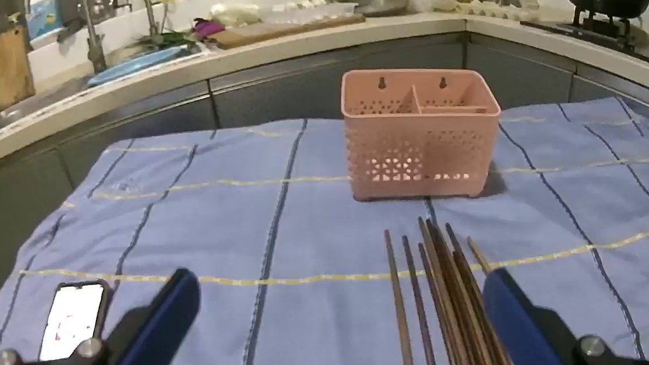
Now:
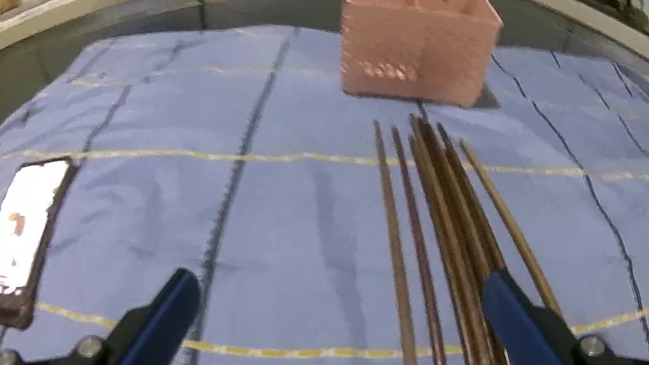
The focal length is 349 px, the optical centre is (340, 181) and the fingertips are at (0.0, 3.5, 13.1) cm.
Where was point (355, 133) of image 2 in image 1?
[367, 247]
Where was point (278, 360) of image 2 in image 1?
out of view
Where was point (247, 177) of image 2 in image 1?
[270, 302]
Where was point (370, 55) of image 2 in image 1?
[375, 163]
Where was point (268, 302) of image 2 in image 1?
out of view
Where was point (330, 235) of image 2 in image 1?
[349, 358]
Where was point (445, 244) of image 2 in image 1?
[454, 352]
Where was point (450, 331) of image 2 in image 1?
out of view
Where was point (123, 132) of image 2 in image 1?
[152, 256]
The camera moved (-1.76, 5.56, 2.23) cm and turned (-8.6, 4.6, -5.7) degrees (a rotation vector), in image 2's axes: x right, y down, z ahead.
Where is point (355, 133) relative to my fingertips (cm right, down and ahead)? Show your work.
In image 1: (367, 247)
Lens distortion: small
Corrected for the turn = (367, 247) rotated by (8.6, -4.6, 5.7) degrees = (335, 195)
Shift in y = 195 - 133 = 62 px
Pixels from centre = 195 - 181 = 14 px
Depth = (focal length * move down - pixels from centre * move ahead) / shift = (349 * 5.56 - 14 * 2.23) / 62 = (1940.44 - 31.22) / 62 = 1909.22 / 62 = 30.8 cm
Right of the camera = (x - centre x) * depth / focal length = (355 - 340) * 30.8 / 349 = 1.3 cm
Down from the camera = (y - centre y) * depth / focal length = (133 - 181) * 30.8 / 349 = -4.2 cm
Offset = (right, down, depth) - fingertips = (1.3, -4.2, 30.8) - (0.0, 3.5, 13.1) = (1.3, -7.7, 17.7) cm
Between the fingers? no
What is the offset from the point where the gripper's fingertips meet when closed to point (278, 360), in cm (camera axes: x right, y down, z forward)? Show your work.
In image 1: out of view, so can't triangulate
Estimated depth ≈ 16.6 cm
Right of the camera ≈ -3.3 cm
Down from the camera ≈ 9.6 cm
Offset = (right, down, depth) - fingertips = (-3.3, 9.6, 16.6) - (0.0, 3.5, 13.1) = (-3.3, 6.1, 3.5) cm
Between the fingers? no
